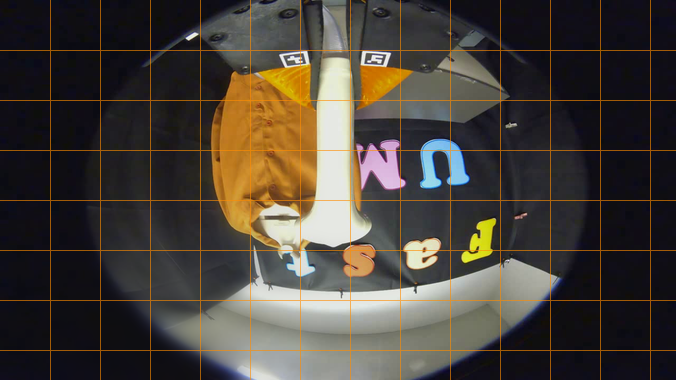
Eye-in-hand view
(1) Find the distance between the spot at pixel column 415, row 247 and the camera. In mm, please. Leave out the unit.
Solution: 881
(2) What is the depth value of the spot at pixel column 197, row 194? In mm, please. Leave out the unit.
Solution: 670
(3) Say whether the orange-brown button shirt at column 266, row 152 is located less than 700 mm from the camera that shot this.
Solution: Yep.
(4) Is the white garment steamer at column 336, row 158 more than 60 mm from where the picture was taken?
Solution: Yep.
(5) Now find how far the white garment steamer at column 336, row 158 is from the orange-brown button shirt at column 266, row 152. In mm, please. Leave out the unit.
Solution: 353
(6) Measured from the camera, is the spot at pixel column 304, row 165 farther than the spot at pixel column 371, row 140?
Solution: Nope.
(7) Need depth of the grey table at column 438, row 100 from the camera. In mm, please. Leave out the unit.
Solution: 400
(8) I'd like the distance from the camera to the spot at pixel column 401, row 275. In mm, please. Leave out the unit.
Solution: 899
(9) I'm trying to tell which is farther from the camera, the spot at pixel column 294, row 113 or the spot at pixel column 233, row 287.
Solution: spot at pixel column 233, row 287
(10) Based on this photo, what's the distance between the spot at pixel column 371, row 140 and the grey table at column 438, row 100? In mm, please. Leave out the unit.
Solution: 554
